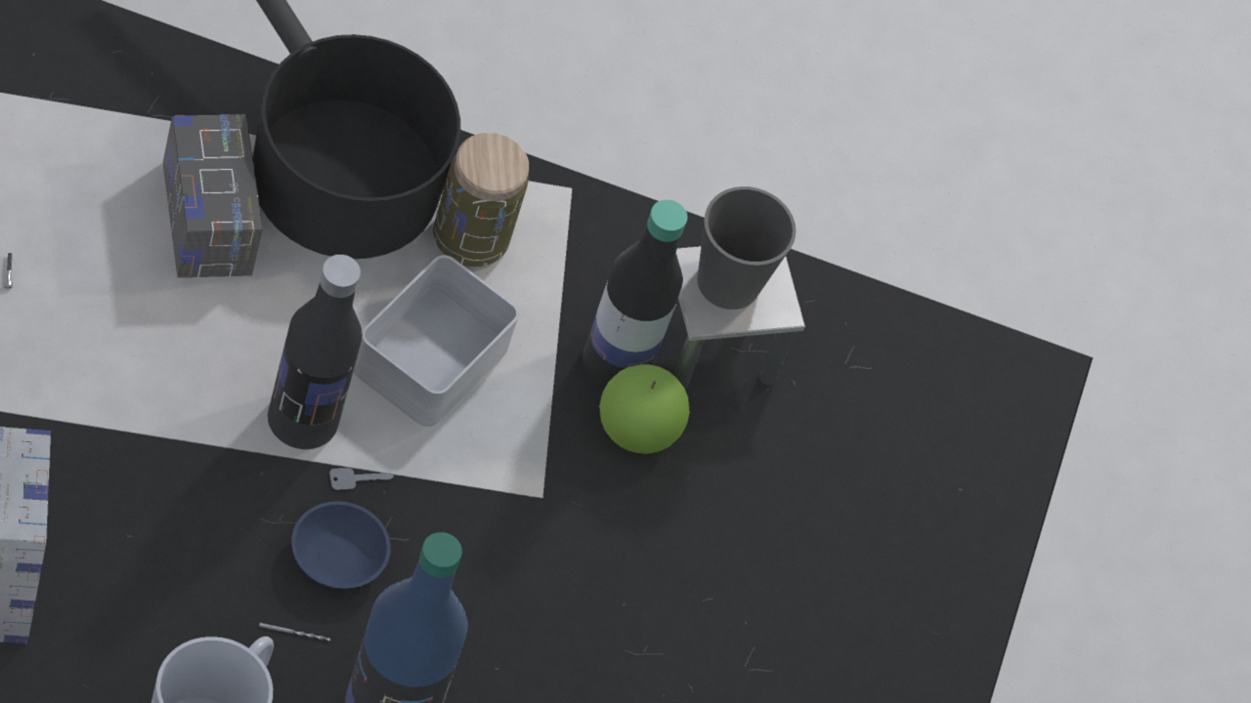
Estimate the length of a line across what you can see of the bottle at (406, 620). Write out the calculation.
Physical span ≈ 7.6 cm
Edges: (371, 610), (465, 638)
Span in pixels = √((465 - 371)² + (638 - 610)²) = 98 px
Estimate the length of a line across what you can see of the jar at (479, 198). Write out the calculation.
Physical span ≈ 6.6 cm
Edges: (444, 188), (519, 211)
Span in pixels = √((519 - 444)² + (211 - 188)²) = 78 px
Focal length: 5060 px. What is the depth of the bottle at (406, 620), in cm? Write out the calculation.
Distance = focal length · physical span / span in pixels = 5060 · 7.6 / 98 = 392.4 cm
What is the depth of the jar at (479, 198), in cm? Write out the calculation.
Distance = focal length · physical span / span in pixels = 5060 · 6.6 / 78 = 428.2 cm
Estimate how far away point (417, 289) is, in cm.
427.2
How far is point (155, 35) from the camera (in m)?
4.398
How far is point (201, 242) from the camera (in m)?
4.227
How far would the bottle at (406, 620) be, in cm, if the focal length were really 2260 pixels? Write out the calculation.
Distance = focal length · physical span / span in pixels = 2260 · 7.6 / 98 = 175.3 cm
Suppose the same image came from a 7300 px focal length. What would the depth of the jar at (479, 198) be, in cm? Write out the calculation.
Distance = focal length · physical span / span in pixels = 7300 · 6.6 / 78 = 617.7 cm
